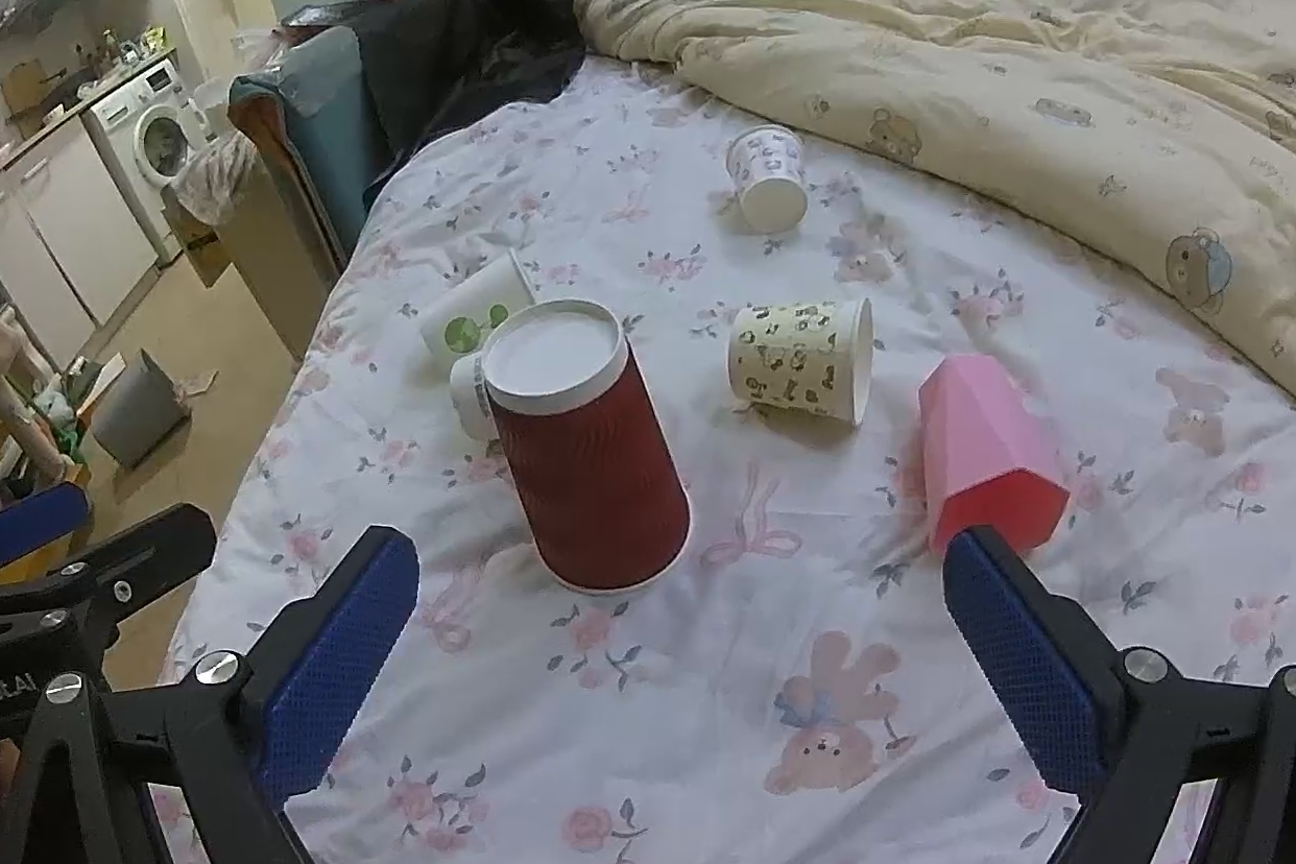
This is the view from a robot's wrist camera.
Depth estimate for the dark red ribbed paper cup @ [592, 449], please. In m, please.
0.253

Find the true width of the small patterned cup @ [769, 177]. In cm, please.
5.9

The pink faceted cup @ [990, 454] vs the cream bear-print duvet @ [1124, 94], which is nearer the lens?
pink faceted cup

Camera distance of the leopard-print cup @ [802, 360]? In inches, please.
13.0

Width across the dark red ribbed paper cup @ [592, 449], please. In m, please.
0.066

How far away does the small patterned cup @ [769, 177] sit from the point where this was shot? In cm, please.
48.7

